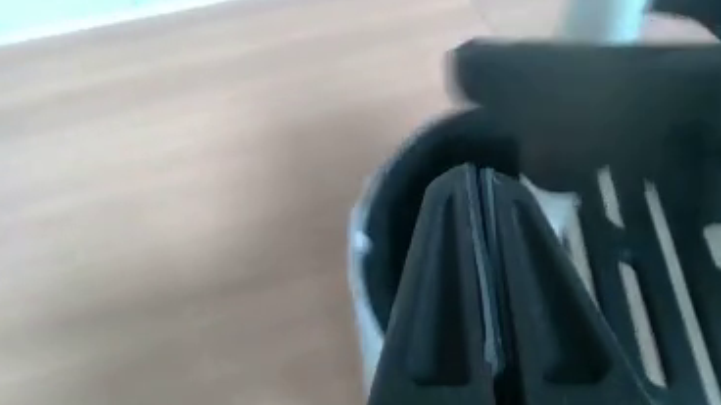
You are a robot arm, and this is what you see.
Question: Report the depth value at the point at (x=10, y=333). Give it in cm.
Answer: approximately 39.0 cm

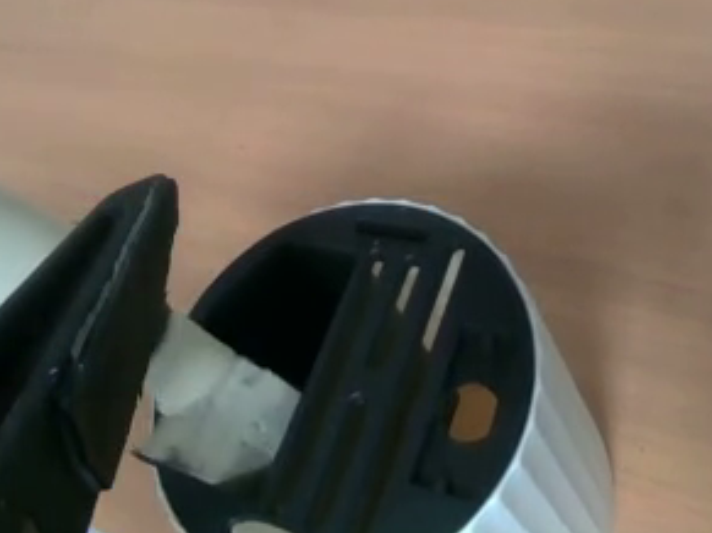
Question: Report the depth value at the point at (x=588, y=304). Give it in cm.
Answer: approximately 46.6 cm

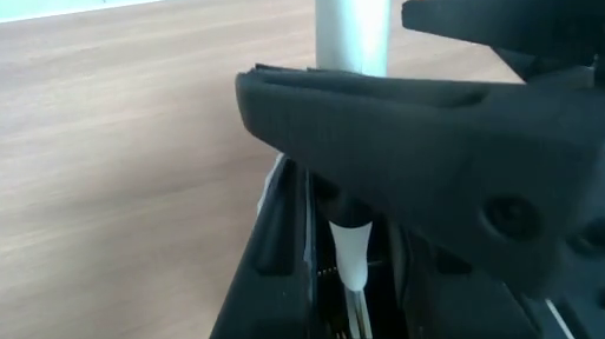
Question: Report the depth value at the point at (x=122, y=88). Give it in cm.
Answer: approximately 43.2 cm

